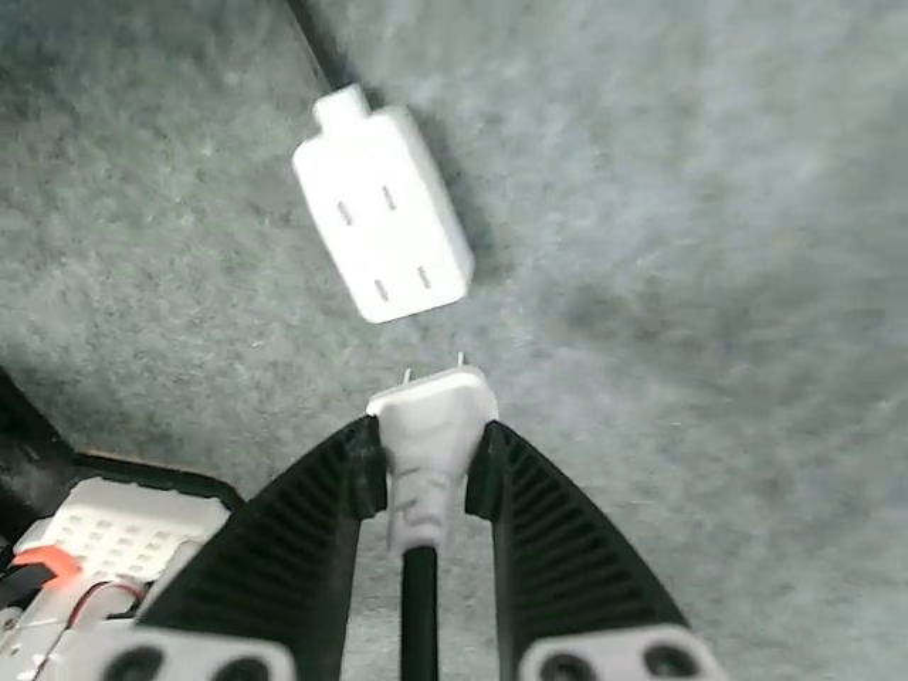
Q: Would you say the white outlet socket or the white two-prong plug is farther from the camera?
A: the white outlet socket
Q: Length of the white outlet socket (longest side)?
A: roughly 5.7 cm
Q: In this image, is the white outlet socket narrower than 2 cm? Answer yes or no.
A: no
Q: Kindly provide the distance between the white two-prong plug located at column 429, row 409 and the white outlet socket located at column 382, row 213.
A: roughly 5.3 cm
